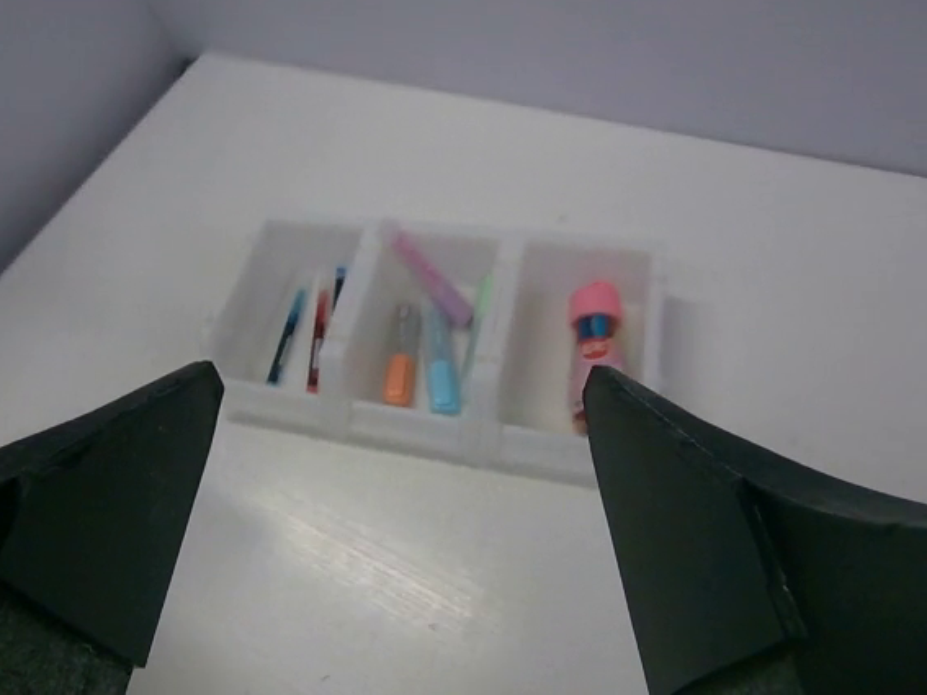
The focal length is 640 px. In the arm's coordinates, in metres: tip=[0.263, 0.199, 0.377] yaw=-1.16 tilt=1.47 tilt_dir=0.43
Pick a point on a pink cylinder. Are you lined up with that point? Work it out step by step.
Pink cylinder: pixel (592, 324)
Going straight down, the gripper lands at: (521, 612)
Error right in the image ≈ 0.075 m
Error up in the image ≈ 0.201 m
Image right, in the arm's axes = (cos(yaw), sin(yaw)) = (cos(-1.16), sin(-1.16)) = (0.399, -0.917)
Image up, in the arm's axes = (-sin(yaw), cos(yaw)) = (0.917, 0.399)
Move = error right × image right + error up × image up = 0.075 × (0.399, -0.917) + 0.201 × (0.917, 0.399) = (0.214, 0.011) m
Target = tip + move = (0.263, 0.199) + (0.214, 0.011) = (0.477, 0.210) m
Distance to move = √(0.214² + 0.011²) = 0.214 m
Lined up (within 0.02 m)? 0.214 ≥ 0.02, so no
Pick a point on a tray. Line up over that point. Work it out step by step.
Tray: pixel (378, 425)
Going straight down, the gripper lands at: (521, 612)
Error right in the image ≈ -0.097 m
Error up in the image ≈ 0.130 m
Image right, in the arm's axes = (cos(yaw), sin(yaw)) = (cos(-1.16), sin(-1.16)) = (0.399, -0.917)
Image up, in the arm's axes = (-sin(yaw), cos(yaw)) = (0.917, 0.399)
Move = error right × image right + error up × image up = -0.097 × (0.399, -0.917) + 0.130 × (0.917, 0.399) = (0.081, 0.141) m
Target = tip + move = (0.263, 0.199) + (0.081, 0.141) = (0.344, 0.340) m
Distance to move = √(0.081² + 0.141²) = 0.163 m
Lined up before the move (within 0.02 m)? 0.163 ≥ 0.02, so no
